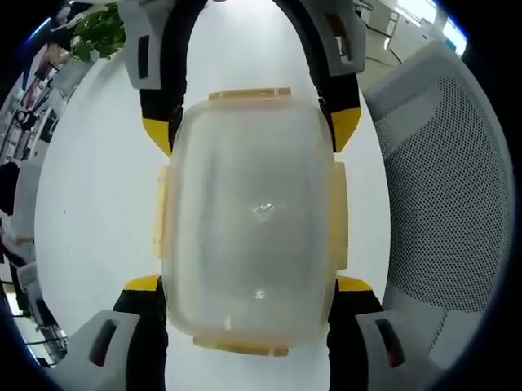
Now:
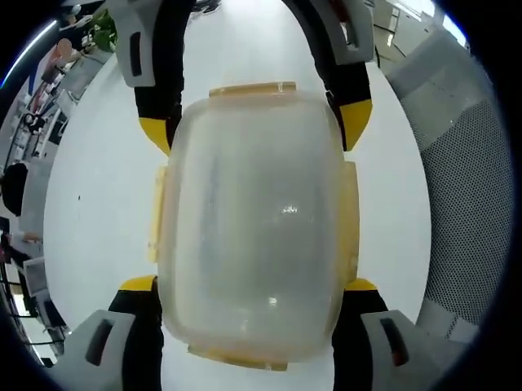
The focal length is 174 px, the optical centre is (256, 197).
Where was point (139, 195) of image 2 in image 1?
[112, 223]
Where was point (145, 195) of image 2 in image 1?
[117, 224]
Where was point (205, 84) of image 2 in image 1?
hidden
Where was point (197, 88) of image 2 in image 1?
hidden
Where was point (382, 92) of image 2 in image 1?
hidden
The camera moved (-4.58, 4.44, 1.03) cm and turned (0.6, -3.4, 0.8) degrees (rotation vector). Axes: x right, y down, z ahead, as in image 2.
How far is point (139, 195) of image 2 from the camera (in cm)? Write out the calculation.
In image 1: (112, 223)
Lens distortion: too large to triangulate
Estimated depth ~ 18.3 cm
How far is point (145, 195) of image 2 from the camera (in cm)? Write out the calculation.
In image 1: (117, 224)
Lens distortion: too large to triangulate
Estimated depth ~ 18.1 cm
